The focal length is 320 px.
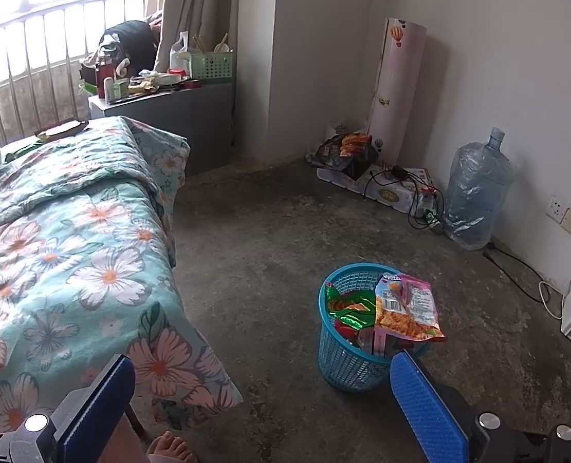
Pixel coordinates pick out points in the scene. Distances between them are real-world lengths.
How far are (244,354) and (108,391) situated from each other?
0.690 metres

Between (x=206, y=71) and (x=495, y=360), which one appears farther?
(x=206, y=71)

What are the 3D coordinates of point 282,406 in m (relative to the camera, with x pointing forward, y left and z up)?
(0.621, 0.002, -0.384)

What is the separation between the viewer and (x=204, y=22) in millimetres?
1251

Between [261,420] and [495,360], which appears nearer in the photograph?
[261,420]

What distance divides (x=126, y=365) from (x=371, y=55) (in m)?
1.788

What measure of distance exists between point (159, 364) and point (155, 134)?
0.591 metres

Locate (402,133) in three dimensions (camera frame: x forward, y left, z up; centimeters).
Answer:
(138.5, -55.8, 47.7)

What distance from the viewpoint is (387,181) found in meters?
1.318

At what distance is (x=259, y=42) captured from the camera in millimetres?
1218

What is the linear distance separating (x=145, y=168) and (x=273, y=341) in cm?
52.7

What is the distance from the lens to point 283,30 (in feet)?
3.768

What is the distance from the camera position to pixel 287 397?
0.640 metres

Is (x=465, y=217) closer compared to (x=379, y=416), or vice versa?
(x=379, y=416)

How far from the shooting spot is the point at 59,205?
307 millimetres

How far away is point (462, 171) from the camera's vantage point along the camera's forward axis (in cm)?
111.2

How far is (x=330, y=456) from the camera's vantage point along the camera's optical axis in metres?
0.531

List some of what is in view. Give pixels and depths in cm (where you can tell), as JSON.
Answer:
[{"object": "snack bag", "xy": [410, 307], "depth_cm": 56.5}, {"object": "blue basket", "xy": [359, 330]}]
